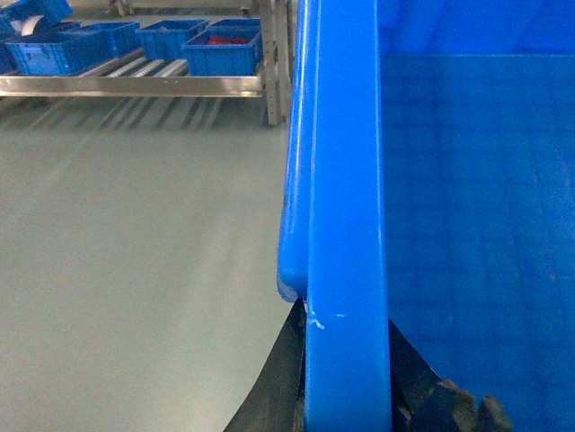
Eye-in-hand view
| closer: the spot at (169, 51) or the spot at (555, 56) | the spot at (555, 56) |
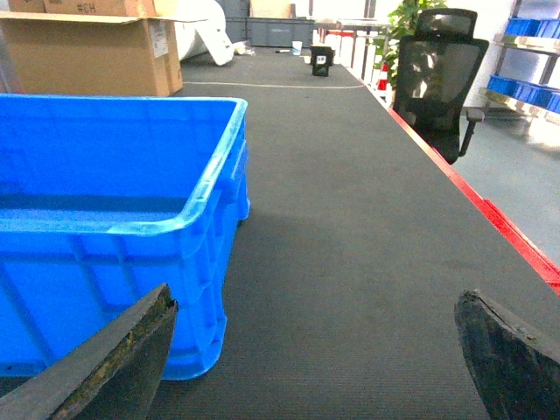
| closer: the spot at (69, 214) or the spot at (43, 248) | the spot at (43, 248) |
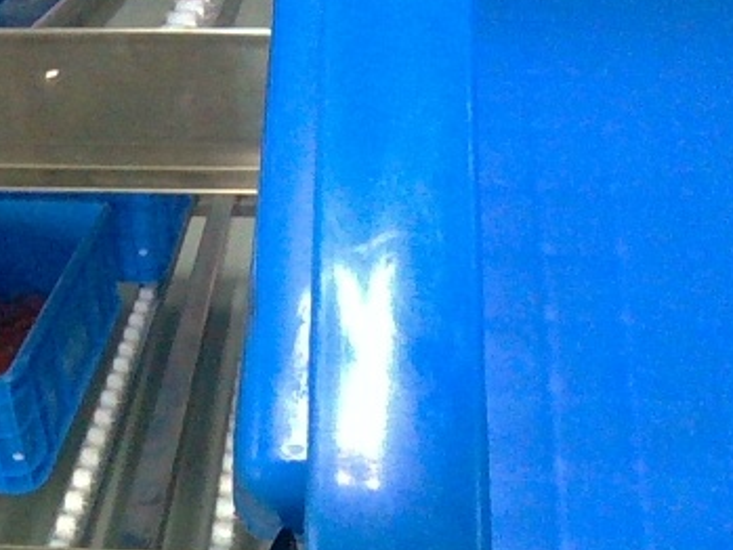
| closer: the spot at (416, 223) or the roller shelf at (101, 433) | the spot at (416, 223) |
